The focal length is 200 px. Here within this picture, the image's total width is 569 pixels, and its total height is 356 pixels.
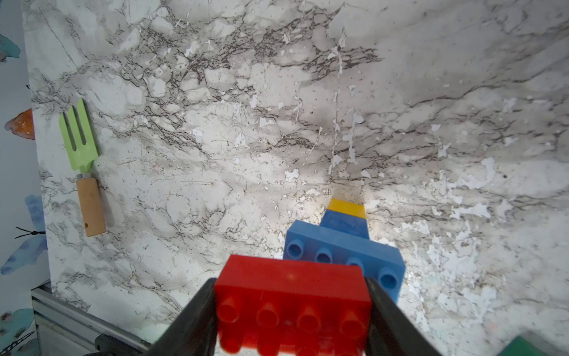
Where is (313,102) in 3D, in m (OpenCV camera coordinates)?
(0.029, -0.069, 0.199)

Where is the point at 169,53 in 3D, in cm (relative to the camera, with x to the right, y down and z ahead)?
(-14.1, -14.1, 24.6)

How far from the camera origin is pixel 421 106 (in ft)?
0.564

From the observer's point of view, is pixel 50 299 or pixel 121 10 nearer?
pixel 121 10

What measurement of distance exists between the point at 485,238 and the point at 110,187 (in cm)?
45.3

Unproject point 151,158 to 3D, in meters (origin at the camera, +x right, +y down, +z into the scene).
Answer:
(-0.180, -0.025, 0.276)

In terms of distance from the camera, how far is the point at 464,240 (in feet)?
0.571

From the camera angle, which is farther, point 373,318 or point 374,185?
point 374,185

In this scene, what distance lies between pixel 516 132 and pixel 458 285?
0.411ft

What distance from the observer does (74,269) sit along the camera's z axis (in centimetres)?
36.9

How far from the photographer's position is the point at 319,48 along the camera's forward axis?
0.192m

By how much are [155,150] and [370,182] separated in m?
0.268

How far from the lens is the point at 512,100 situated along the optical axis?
153 mm

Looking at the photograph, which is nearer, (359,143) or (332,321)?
(332,321)

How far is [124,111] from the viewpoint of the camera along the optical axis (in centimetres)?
28.1

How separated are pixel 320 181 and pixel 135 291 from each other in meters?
0.338

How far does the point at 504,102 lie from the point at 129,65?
40.0 cm

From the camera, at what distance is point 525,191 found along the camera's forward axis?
15.7 centimetres

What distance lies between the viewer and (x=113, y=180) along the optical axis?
12.00 inches

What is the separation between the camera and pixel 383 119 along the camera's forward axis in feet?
0.598

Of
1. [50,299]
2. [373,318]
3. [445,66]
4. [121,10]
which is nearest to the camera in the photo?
[373,318]

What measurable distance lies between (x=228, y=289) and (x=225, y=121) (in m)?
0.194

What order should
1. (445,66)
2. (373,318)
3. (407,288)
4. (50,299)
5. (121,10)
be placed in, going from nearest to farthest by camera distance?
(373,318)
(445,66)
(407,288)
(121,10)
(50,299)
